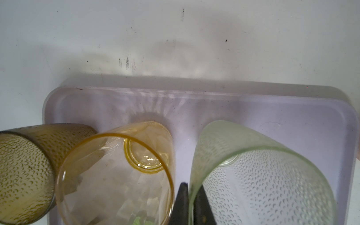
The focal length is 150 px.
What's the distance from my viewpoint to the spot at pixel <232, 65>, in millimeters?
175 millimeters.
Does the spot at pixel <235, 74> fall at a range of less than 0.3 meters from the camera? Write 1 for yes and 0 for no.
1
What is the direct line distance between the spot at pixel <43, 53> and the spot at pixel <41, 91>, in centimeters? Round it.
4 centimeters.
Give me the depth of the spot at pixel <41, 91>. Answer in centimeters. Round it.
20 centimeters.
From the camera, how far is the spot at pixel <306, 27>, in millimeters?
160 millimeters.
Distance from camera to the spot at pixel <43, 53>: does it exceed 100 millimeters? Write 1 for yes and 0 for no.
1
